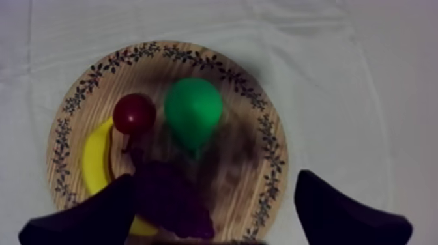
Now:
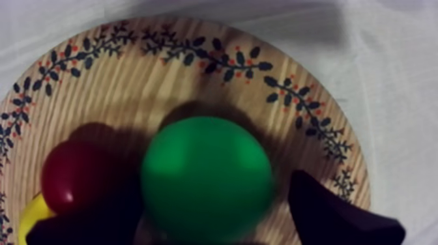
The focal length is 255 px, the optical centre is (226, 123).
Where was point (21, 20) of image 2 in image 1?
[95, 34]
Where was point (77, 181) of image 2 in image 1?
[134, 103]
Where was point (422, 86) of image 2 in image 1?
[312, 74]
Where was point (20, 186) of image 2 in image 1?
[84, 122]
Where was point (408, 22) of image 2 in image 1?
[300, 40]
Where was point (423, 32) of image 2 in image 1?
[312, 45]
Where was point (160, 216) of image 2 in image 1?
[173, 116]
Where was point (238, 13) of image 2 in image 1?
[206, 40]
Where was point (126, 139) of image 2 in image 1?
[153, 95]
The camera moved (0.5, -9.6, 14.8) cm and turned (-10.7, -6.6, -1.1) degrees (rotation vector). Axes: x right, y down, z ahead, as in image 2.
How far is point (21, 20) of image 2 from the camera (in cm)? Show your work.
Match in image 1: (95, 34)
Lens distortion: too large to triangulate
Depth ≈ 11.6 cm
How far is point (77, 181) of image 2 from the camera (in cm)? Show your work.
Match in image 1: (134, 103)
Lens distortion: too large to triangulate
Depth ≈ 10.2 cm
